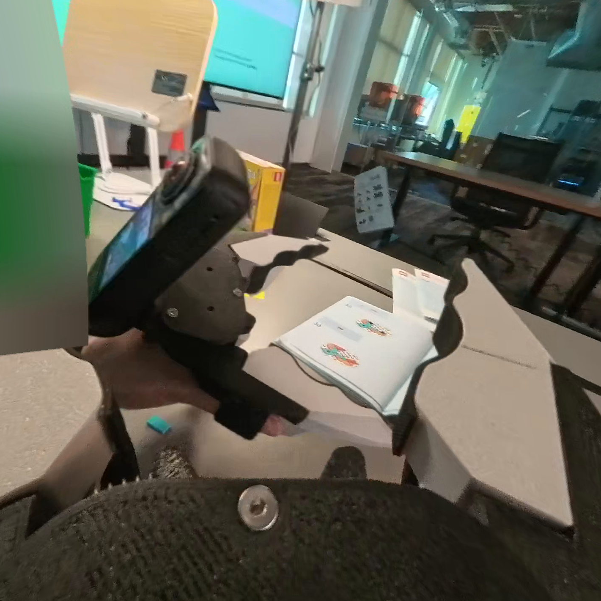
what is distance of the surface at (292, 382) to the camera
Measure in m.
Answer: From the lens, the surface at (292, 382) is about 0.185 meters away.
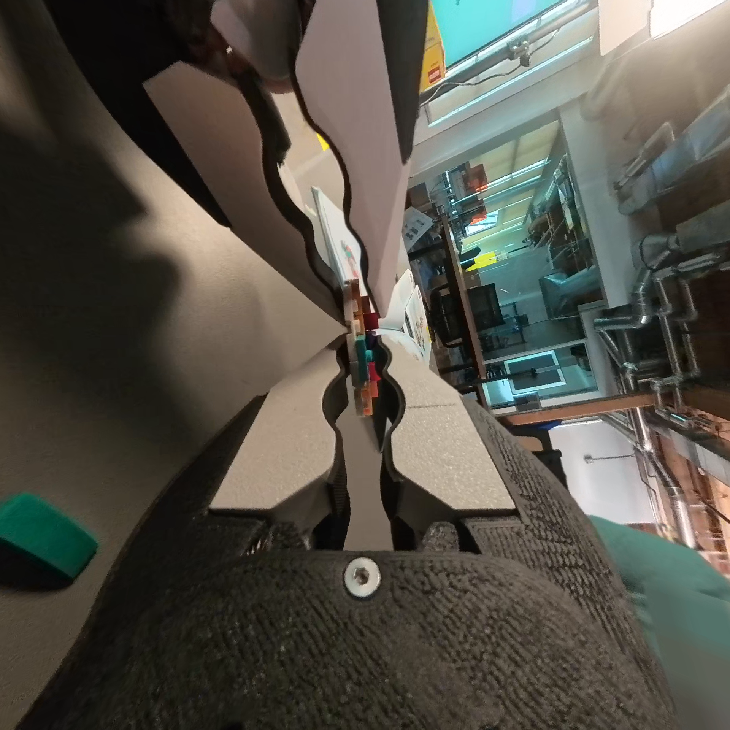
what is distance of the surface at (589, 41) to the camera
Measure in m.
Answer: From the lens, the surface at (589, 41) is about 3.699 meters away.
